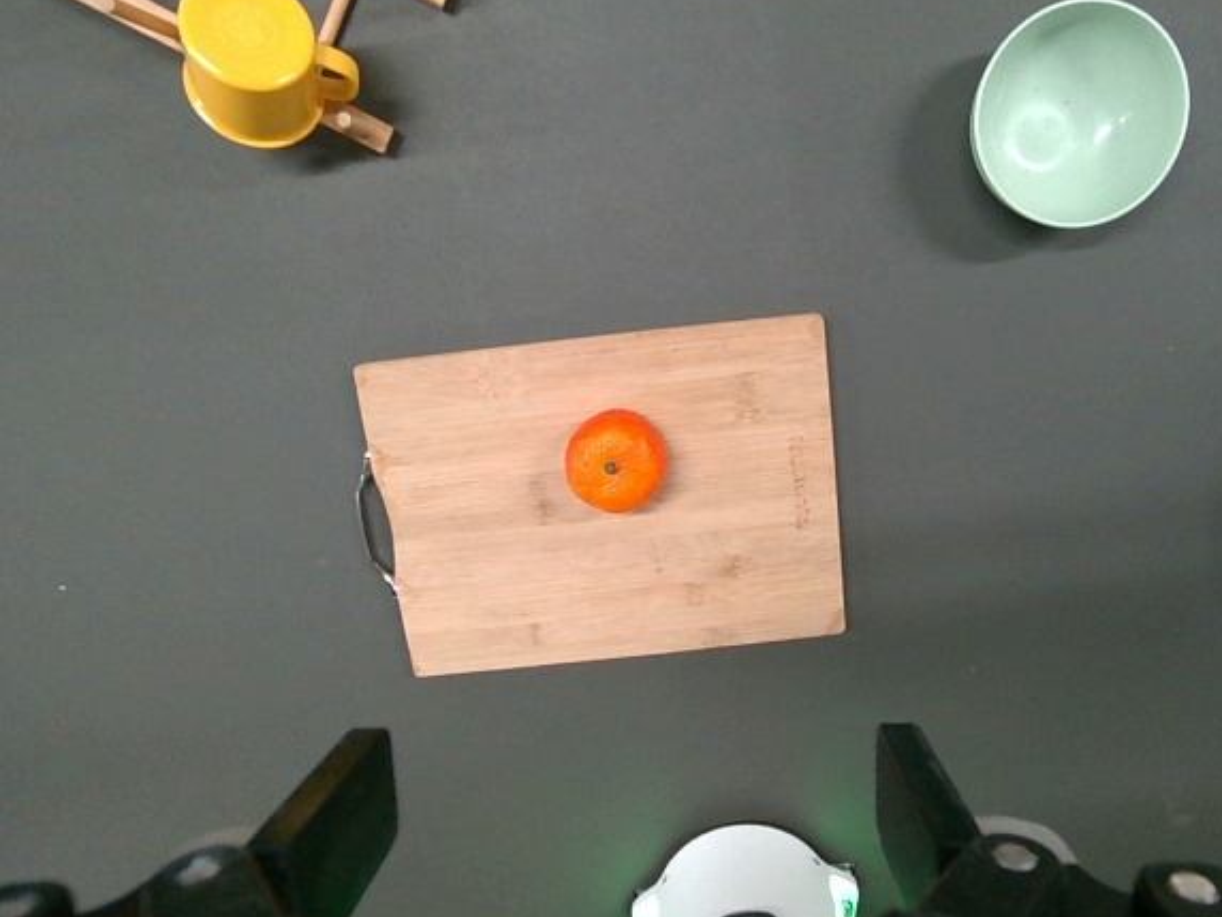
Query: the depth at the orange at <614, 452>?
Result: 53.8cm.
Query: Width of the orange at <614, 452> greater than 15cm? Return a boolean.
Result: False
